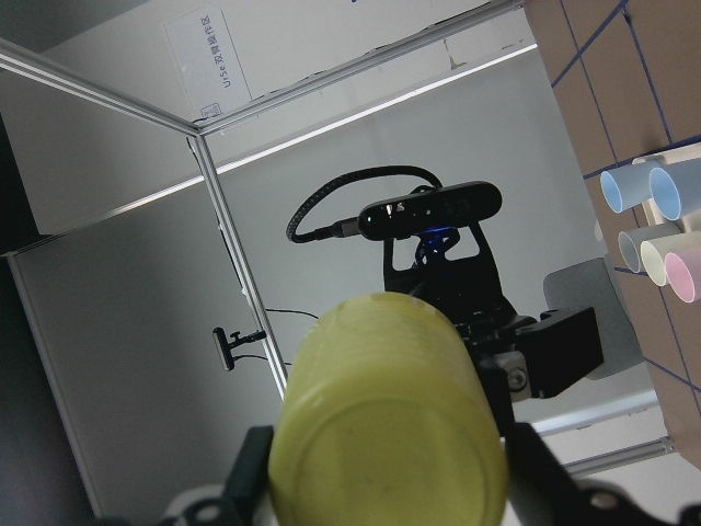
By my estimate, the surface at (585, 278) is 1.94 metres from the camera.
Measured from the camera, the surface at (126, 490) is 2.91 metres away.
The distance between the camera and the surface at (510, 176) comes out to 2.50 metres.
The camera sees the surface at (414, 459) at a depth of 0.13 metres.
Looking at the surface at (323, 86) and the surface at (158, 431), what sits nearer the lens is the surface at (323, 86).
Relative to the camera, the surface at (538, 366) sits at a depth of 0.22 metres.
